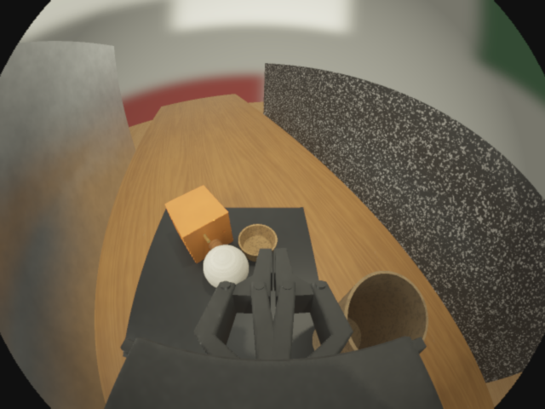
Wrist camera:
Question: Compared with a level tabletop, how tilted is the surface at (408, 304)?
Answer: approximately 88°

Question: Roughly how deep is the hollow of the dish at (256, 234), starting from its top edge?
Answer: approximately 0.8 in

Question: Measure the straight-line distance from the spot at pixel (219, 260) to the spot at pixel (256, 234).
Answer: approximately 3.9 in

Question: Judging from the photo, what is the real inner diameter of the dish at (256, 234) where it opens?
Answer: approximately 2.0 in

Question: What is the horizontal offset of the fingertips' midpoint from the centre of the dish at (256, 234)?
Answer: approximately 3.8 in

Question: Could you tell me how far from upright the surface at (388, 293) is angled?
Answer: approximately 2°

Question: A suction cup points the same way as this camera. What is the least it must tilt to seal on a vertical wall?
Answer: approximately 44°

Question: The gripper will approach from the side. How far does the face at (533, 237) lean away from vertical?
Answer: approximately 0°

